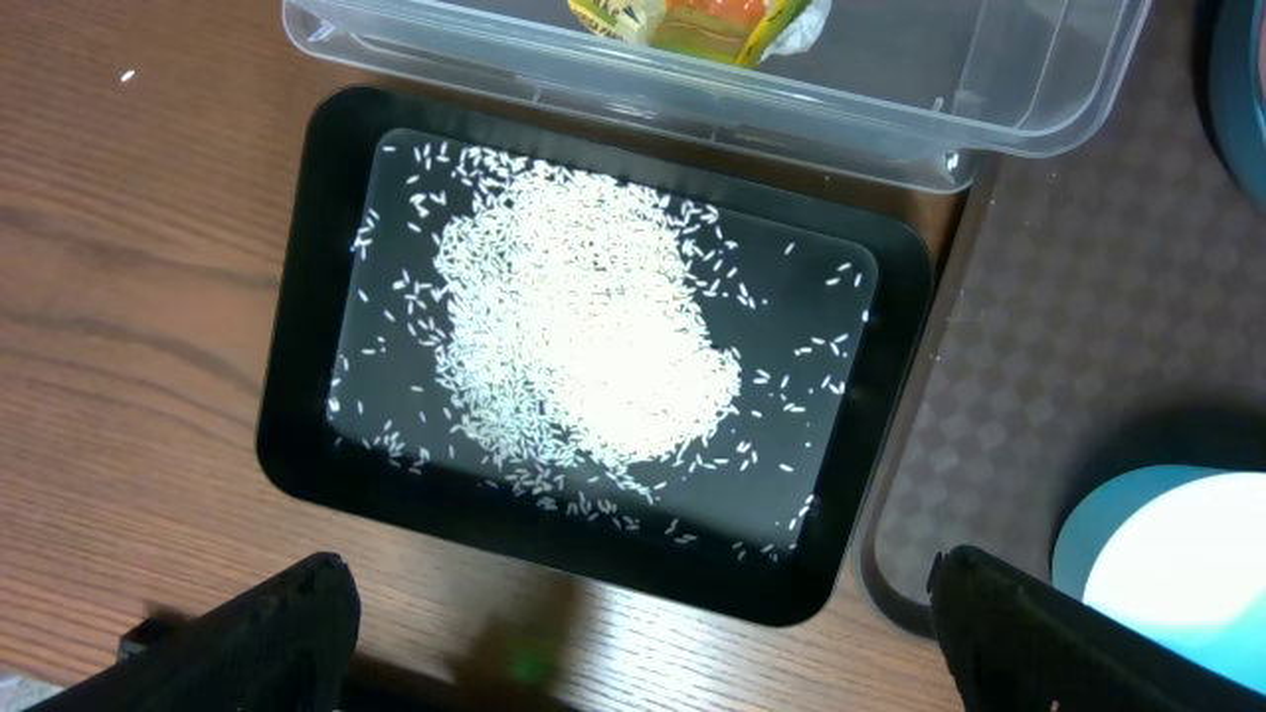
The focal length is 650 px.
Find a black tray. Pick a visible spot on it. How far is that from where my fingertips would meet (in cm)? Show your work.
Where the fingertips would meet: pixel (630, 583), depth ~ 9.5 cm
Black tray: pixel (345, 477), depth ~ 32.5 cm
Forward = object depth - fingertip depth = 32.5 - 9.5 = 23.0 cm
Right of the fingertips ~ -14.8 cm
Down from the fingertips ~ 2.8 cm
Total distance = sqrt(forward**2 + right**2 + down**2) = sqrt(23.0**2 + (-14.8)**2 + 2.8**2) = 27.5 cm
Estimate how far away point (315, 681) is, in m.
0.085
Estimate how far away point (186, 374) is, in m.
0.332
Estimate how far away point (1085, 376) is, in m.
0.302
